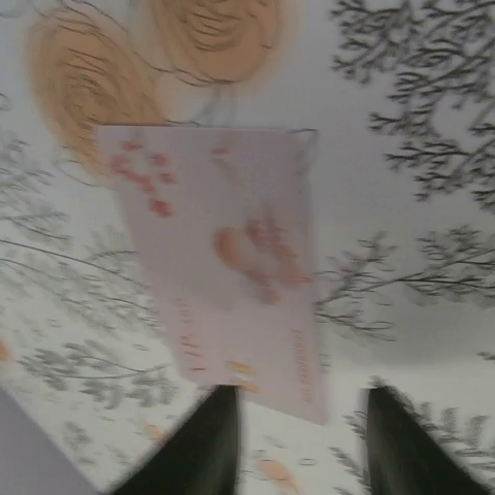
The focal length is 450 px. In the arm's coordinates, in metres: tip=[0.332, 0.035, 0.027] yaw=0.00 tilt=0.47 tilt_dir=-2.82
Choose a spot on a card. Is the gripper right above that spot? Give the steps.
Card: at (210, 186)
Going straight down, the gripper lands at: (336, 349)
Error right in the picture ≈ -0.030 m
Error up in the picture ≈ 0.038 m
Picture right, in the arm's axes = (cos(yaw), sin(yaw)) = (cos(0.00), sin(0.00)) = (1.000, 0.000)
Picture up, in the arm's axes = (-sin(yaw), cos(yaw)) = (0.000, 1.000)
Move = error right * picture right + error up * picture up = -0.030 * (1.000, 0.000) + 0.038 * (0.000, 1.000) = (-0.030, 0.038) m
Target = tip + move = (0.332, 0.035) + (-0.030, 0.038) = (0.302, 0.073) m
Length of the move = sqrt((-0.030)^2 + 0.038^2) = 0.048 m
Lined up (within 0.02 m)? 0.048 >= 0.02, so no
